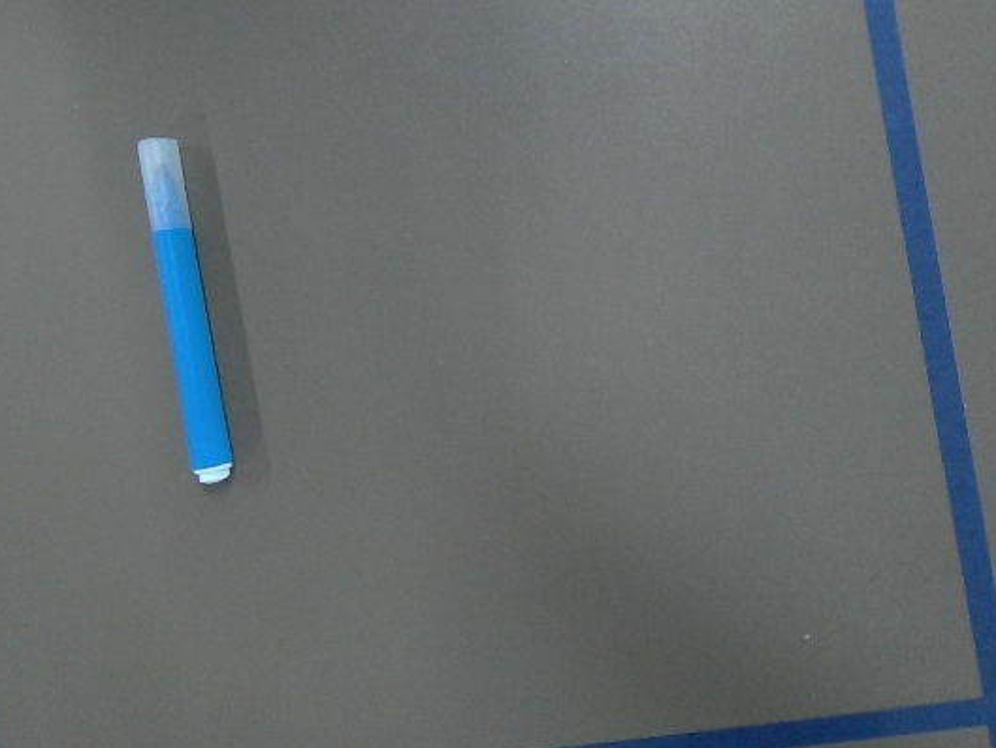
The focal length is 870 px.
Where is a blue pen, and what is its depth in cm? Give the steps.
Pixel: (209, 453)
Edge pixels: (157, 138), (215, 480)
Span in the image = sqrt((215 - 157)^2 + (480 - 138)^2) = 347 px
True span: about 13.3 cm
Depth = focal length * true span / span in the image = 870 * 13.3 / 347 = 33.3 cm
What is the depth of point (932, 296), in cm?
30.6
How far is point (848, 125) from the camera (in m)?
0.309
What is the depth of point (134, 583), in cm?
34.8
